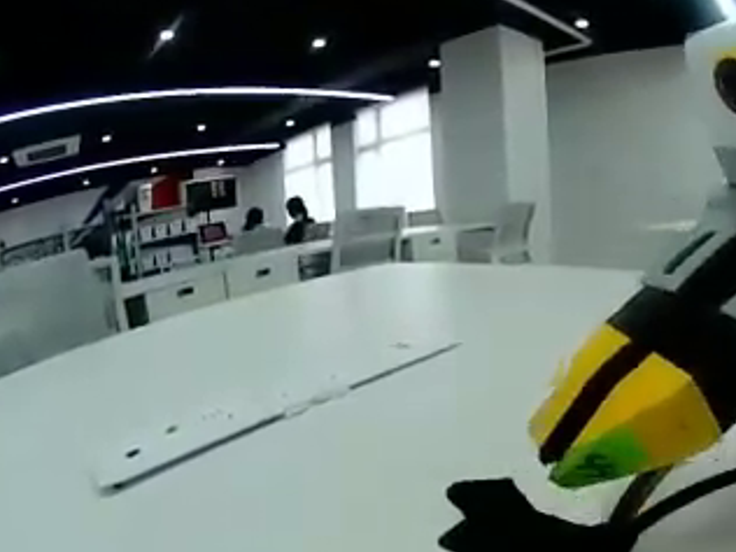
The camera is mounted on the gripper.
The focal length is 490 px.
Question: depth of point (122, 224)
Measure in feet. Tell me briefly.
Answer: About 17.5 feet from the camera.

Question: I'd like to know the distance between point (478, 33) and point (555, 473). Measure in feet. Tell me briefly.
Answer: Roughly 15.6 feet.

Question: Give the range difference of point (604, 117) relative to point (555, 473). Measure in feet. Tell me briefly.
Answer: About 14.4 feet.

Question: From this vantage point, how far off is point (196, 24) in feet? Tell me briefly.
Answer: Estimated at 11.7 feet.

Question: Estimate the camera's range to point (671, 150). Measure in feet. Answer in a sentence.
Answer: I'd say 13.1 feet.

